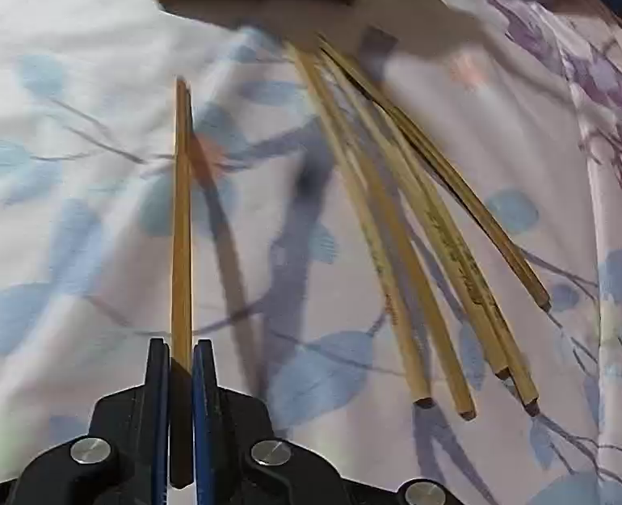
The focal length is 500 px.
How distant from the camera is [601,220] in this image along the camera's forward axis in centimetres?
27.7

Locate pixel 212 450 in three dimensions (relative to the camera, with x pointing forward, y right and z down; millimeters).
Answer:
(77, -15, 33)

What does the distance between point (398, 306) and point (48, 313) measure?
14.0cm

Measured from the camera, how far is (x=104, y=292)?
17.6 centimetres

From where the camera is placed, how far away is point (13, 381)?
150 mm

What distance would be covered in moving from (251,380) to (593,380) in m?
0.172

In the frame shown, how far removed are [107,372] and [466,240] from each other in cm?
17.3

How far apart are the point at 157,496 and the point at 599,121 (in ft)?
1.307

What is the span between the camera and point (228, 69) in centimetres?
25.4

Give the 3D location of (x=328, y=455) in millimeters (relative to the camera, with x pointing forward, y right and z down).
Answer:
(170, 9, 72)

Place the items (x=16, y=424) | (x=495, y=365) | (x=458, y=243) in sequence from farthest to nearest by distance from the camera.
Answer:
(x=458, y=243), (x=495, y=365), (x=16, y=424)

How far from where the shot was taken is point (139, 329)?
17.4 cm

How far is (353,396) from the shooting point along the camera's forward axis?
7.25 inches

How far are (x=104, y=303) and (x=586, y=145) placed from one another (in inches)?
12.84

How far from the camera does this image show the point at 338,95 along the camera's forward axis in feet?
0.872

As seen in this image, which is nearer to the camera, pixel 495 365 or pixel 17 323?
pixel 17 323

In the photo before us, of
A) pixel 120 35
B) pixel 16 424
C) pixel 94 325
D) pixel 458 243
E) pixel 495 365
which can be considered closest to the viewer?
pixel 16 424

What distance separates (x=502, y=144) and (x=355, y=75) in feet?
0.325

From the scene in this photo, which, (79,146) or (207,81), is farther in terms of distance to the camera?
(207,81)

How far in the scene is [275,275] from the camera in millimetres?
201

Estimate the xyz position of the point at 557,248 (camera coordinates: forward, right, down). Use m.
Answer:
(0.253, 0.139, -0.001)

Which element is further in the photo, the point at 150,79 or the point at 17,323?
the point at 150,79

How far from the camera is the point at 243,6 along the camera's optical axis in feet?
0.954
